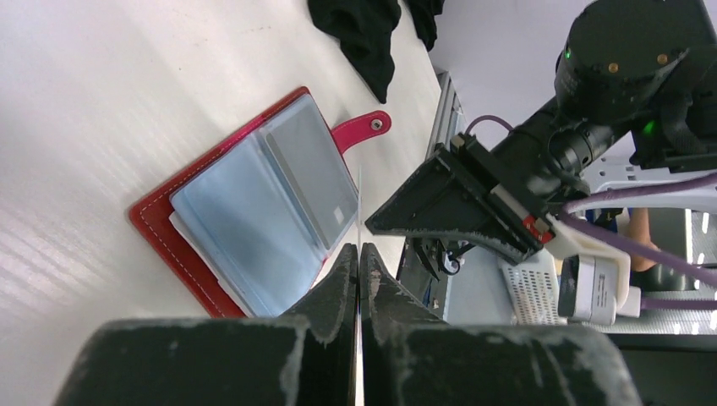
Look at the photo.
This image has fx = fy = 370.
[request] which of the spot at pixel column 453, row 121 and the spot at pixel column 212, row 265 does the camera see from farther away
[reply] The spot at pixel column 453, row 121.
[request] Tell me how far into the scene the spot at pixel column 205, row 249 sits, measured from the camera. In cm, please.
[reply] Roughly 16.7 cm.
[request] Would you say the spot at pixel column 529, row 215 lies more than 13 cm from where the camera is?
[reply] Yes.
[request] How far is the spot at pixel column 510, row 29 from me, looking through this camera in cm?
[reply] Roughly 58.7 cm.
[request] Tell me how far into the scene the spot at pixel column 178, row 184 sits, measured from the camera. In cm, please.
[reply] Roughly 16.5 cm.
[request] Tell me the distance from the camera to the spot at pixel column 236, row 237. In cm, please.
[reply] Roughly 18.3 cm.
